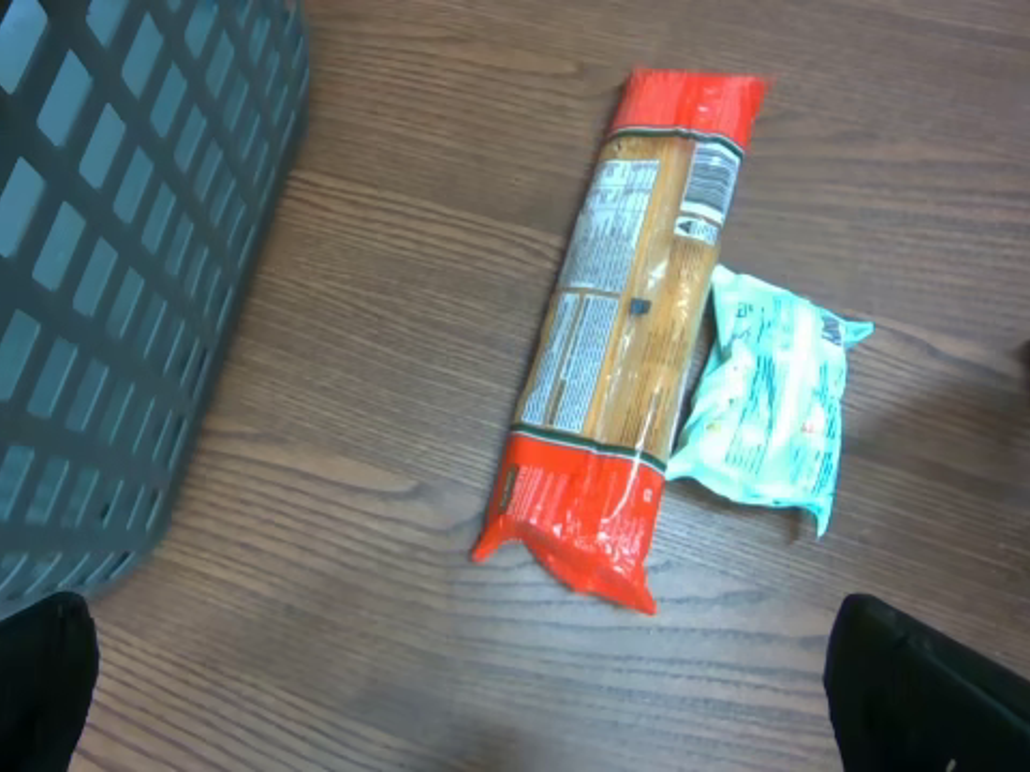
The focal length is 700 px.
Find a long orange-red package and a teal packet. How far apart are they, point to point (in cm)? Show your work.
Long orange-red package: pixel (582, 470), depth ≈ 32.9 cm
Teal packet: pixel (758, 449), depth ≈ 33.4 cm
Difference across the image ≈ 8.6 cm
Depth difference = 33.4 - 32.9 = 0.5 cm
Straight-line distance = √(difference across the image² + depth difference²) = √(8.6² + 0.5²) = 8.6 cm
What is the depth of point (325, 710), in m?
0.342
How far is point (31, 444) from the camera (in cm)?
22.2
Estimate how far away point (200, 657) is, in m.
0.353
